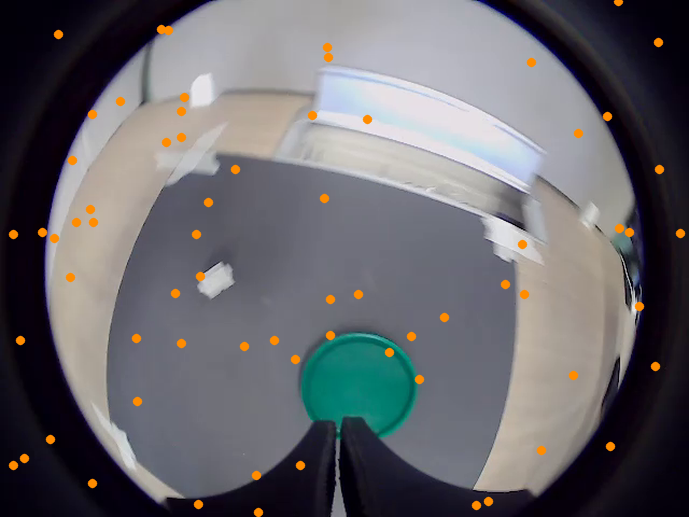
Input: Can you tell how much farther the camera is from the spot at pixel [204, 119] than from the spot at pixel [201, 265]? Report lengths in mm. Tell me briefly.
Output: Roughly 84mm farther from the camera.
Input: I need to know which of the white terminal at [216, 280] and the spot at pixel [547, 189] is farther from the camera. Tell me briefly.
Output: It's the spot at pixel [547, 189].
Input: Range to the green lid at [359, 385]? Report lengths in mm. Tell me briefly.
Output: Approximately 210mm.
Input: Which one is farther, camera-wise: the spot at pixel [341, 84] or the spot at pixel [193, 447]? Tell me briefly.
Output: The spot at pixel [341, 84].
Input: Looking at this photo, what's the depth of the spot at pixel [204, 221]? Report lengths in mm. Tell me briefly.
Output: It's 249mm away.
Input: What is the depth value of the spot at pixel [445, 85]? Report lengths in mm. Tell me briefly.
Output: That's 280mm.
